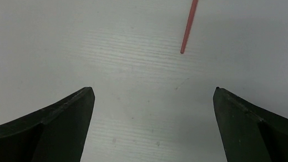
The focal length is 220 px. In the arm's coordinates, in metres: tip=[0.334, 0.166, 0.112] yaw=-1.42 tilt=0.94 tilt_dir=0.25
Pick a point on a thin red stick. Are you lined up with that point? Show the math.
Thin red stick: pixel (192, 10)
Going straight down, the gripper lands at: (166, 87)
Offset right in the image ≈ 0.033 m
Offset up in the image ≈ 0.089 m
Image right, in the arm's axes = (cos(yaw), sin(yaw)) = (cos(-1.42), sin(-1.42)) = (0.150, -0.989)
Image up, in the arm's axes = (-sin(yaw), cos(yaw)) = (0.989, 0.150)
Move = offset right · image right + offset up · image up = 0.033 · (0.150, -0.989) + 0.089 · (0.989, 0.150) = (0.093, -0.019) m
Target = tip + move = (0.334, 0.166) + (0.093, -0.019) = (0.427, 0.147) m
Distance to move = √(0.093² + (-0.019)²) = 0.095 m
Lined up (within 0.02 m)? 0.095 ≥ 0.02, so no
